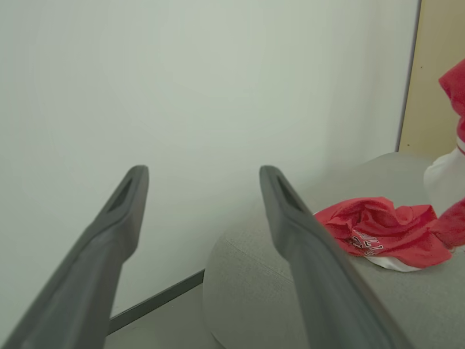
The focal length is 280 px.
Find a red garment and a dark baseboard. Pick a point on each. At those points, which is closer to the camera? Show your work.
Red garment: pixel (374, 230), depth ≈ 49.0 cm
Dark baseboard: pixel (155, 302), depth ≈ 88.5 cm
Compare the depths: 49.0 < 88.5
Closer: red garment
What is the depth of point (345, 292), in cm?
6.3
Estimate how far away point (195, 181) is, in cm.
88.8
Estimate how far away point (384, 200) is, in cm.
48.4
